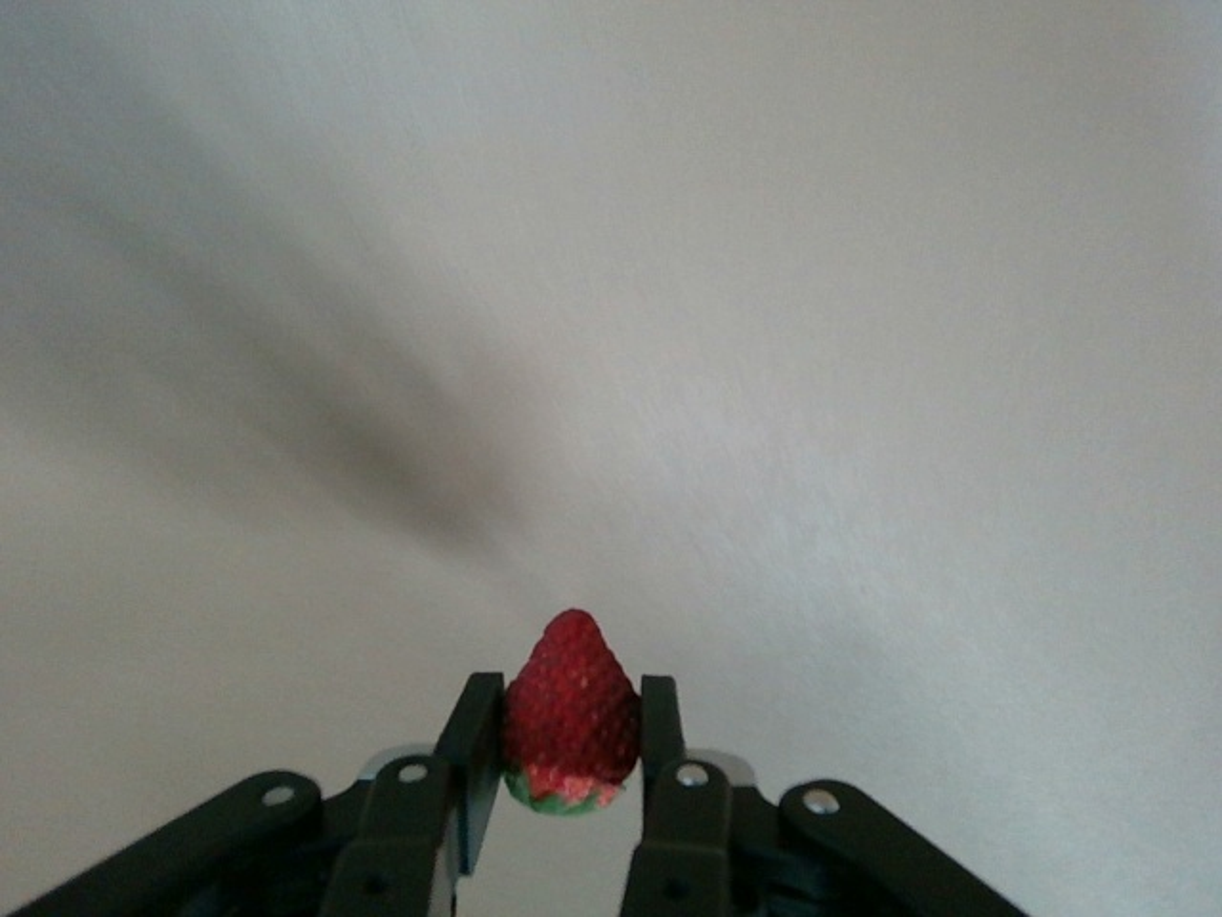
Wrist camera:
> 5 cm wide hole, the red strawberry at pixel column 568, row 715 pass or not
yes
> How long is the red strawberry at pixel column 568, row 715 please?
around 3.9 cm
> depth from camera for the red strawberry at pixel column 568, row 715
around 13.9 cm
